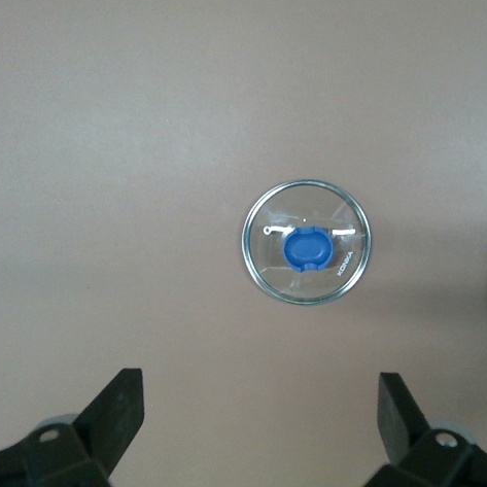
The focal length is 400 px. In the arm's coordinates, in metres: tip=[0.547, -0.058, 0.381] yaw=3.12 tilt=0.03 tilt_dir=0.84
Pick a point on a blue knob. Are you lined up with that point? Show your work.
Blue knob: pixel (307, 245)
Spot straight below the gripper: (285, 257)
Offset right in the picture ≈ 0.029 m
Offset up in the picture ≈ 0.023 m
Picture right, in the arm's axes = (cos(yaw), sin(yaw)) = (cos(3.12), sin(3.12)) = (-1.000, 0.022)
Picture up, in the arm's axes = (-sin(yaw), cos(yaw)) = (-0.022, -1.000)
Move = offset right · picture right + offset up · picture up = 0.029 · (-1.000, 0.022) + 0.023 · (-0.022, -1.000) = (-0.030, -0.022) m
Target = tip + move = (0.547, -0.058) + (-0.030, -0.022) = (0.517, -0.080) m
Length of the move = √((-0.030)² + (-0.022)²) = 0.037 m
Lined up (within 0.02 m)? 0.037 ≥ 0.02, so no
